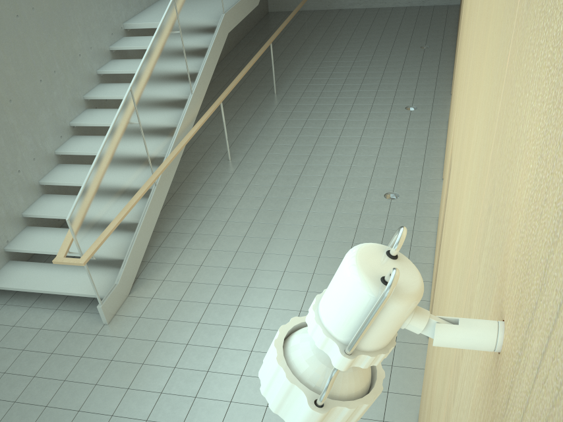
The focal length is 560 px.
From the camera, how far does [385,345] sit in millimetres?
476

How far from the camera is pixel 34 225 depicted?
7.00m

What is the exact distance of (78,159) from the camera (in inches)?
313

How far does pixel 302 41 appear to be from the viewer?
13741mm

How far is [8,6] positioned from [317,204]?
3.96 m

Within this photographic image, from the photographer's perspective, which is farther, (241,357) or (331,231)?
(331,231)

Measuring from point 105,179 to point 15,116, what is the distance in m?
1.84

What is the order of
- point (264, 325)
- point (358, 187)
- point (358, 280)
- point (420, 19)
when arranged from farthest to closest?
point (420, 19) > point (358, 187) > point (264, 325) > point (358, 280)

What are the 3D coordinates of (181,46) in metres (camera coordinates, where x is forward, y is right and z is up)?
(7.45, -1.18, 1.85)

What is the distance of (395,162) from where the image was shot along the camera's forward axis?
8.21 meters

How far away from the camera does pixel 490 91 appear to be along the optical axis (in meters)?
1.01

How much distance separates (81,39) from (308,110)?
12.1ft

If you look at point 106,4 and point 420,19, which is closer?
point 106,4

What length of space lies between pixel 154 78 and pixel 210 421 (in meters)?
3.96

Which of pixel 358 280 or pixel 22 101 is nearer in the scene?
pixel 358 280

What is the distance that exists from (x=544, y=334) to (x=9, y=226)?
706 centimetres

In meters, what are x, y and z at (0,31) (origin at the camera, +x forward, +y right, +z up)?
(6.72, -2.96, 1.80)

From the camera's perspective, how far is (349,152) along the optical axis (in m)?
8.64

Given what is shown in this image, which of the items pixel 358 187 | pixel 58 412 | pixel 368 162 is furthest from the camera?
pixel 368 162

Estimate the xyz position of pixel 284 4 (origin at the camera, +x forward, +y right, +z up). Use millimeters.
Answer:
(16199, 77, 4948)

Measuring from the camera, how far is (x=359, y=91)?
35.3ft

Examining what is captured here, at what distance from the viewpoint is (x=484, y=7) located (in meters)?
1.60

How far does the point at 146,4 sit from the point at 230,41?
12.6ft
